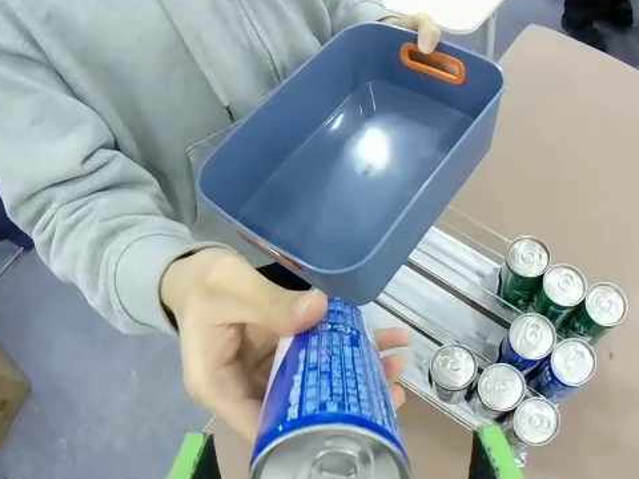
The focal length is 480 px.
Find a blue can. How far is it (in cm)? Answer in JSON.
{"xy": [328, 426], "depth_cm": 12.1}
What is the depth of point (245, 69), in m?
0.475
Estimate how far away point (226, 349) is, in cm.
24.5
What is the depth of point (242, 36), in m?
0.457
